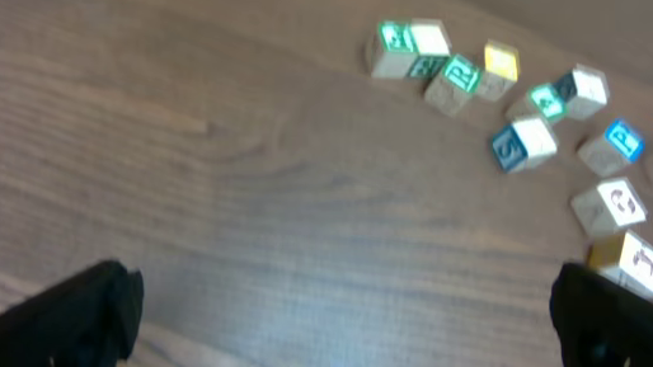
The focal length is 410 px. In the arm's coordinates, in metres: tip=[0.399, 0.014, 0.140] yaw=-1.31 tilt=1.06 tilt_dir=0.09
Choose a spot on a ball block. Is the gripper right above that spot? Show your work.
Ball block: at (625, 259)
Going straight down, the gripper lands at: (246, 353)
Error right in the picture: about 0.244 m
Error up in the picture: about 0.060 m
Picture right, in the arm's axes = (cos(yaw), sin(yaw)) = (cos(-1.31), sin(-1.31)) = (0.258, -0.966)
Picture up, in the arm's axes = (-sin(yaw), cos(yaw)) = (0.966, 0.258)
Move = error right * picture right + error up * picture up = 0.244 * (0.258, -0.966) + 0.060 * (0.966, 0.258) = (0.121, -0.220) m
Goal = tip + move = (0.399, 0.014) + (0.121, -0.220) = (0.520, -0.206) m
Distance to move = sqrt(0.121^2 + (-0.220)^2) = 0.251 m
Lined up (within 0.02 m)? 0.251 >= 0.02, so no
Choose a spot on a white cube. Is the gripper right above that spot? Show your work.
White cube: at (607, 207)
Going straight down, the gripper lands at: (246, 353)
Error right in the picture: about 0.248 m
Error up in the picture: about 0.099 m
Picture right, in the arm's axes = (cos(yaw), sin(yaw)) = (cos(-1.31), sin(-1.31)) = (0.258, -0.966)
Picture up, in the arm's axes = (-sin(yaw), cos(yaw)) = (0.966, 0.258)
Move = error right * picture right + error up * picture up = 0.248 * (0.258, -0.966) + 0.099 * (0.966, 0.258) = (0.160, -0.214) m
Goal = tip + move = (0.399, 0.014) + (0.160, -0.214) = (0.559, -0.200) m
Distance to move = sqrt(0.160^2 + (-0.214)^2) = 0.267 m
Lined up (within 0.02 m)? 0.267 >= 0.02, so no
